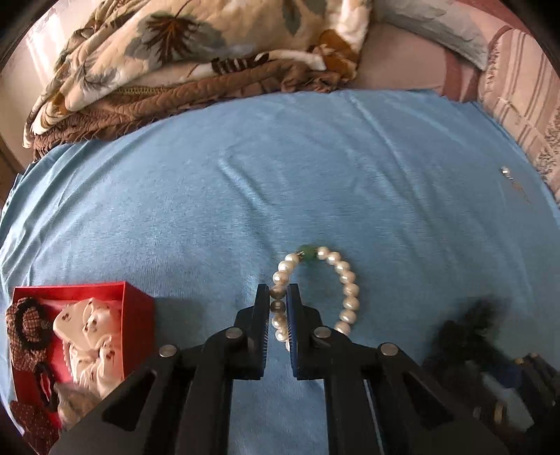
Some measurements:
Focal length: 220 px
Which object, the point at <316, 367> or the blue cloth at pixel <315, 182>, has more distance to the camera?
It would be the blue cloth at pixel <315, 182>.
Which is further off, the point at <368, 299> or the point at <368, 175>?
The point at <368, 175> is deeper.
Do you think the point at <267, 313> or the point at <242, 181> is closer to the camera?
I'd say the point at <267, 313>.
Can you tell if the point at <384, 311> is closer to the camera than the point at <406, 83>?
Yes.
how far apart the blue cloth at pixel <315, 182> and the point at <242, 181>
Measure in millimetres. No need to be exact.
The distance is about 65 mm.
If I drew a straight line from the point at <384, 311> to the point at <267, 313>, how long would it be (millimetres)? No need to be exact.
roughly 86 mm
